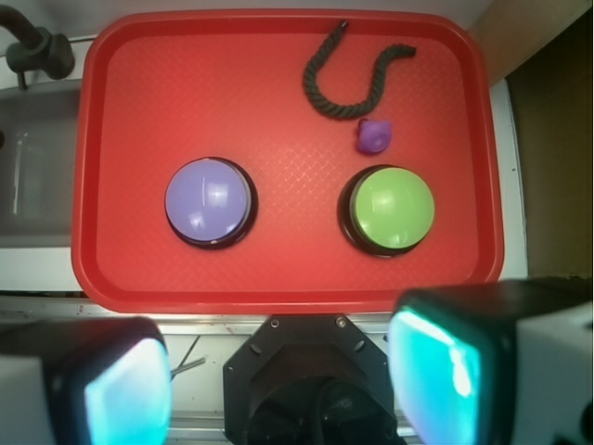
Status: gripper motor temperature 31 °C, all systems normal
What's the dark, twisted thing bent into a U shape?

A short piece of rope

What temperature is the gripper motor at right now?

31 °C

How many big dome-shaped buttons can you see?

There are two big dome-shaped buttons.

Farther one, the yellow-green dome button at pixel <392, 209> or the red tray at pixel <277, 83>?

The red tray.

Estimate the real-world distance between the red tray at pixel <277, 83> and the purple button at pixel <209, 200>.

5.6 in.

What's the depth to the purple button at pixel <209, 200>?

10.5 in.

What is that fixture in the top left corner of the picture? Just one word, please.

Faucet

